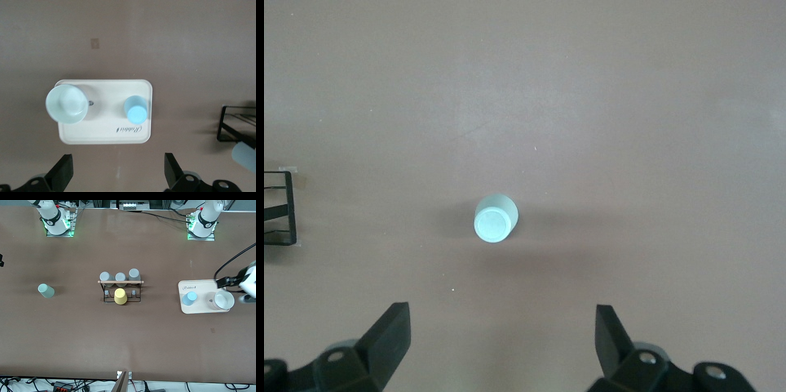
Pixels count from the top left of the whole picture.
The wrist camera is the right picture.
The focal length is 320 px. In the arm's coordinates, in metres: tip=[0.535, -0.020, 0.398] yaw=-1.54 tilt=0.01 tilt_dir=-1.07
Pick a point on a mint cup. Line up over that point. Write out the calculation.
Mint cup: pixel (494, 219)
Where the gripper would land: (516, 205)
Error right in the image ≈ -0.032 m
Error up in the image ≈ -0.009 m
Image right, in the arm's axes = (cos(yaw), sin(yaw)) = (cos(-1.54), sin(-1.54)) = (0.031, -1.000)
Image up, in the arm's axes = (-sin(yaw), cos(yaw)) = (1.000, 0.031)
Move = error right × image right + error up × image up = -0.032 × (0.031, -1.000) + (-0.009) × (1.000, 0.031) = (-0.010, 0.032) m
New position = tip + move = (0.535, -0.020) + (-0.010, 0.032) = (0.525, 0.012) m
Length of the move = √((-0.010)² + 0.032²) = 0.034 m
Already lined up (within 0.02 m)? 0.034 ≥ 0.02, so no
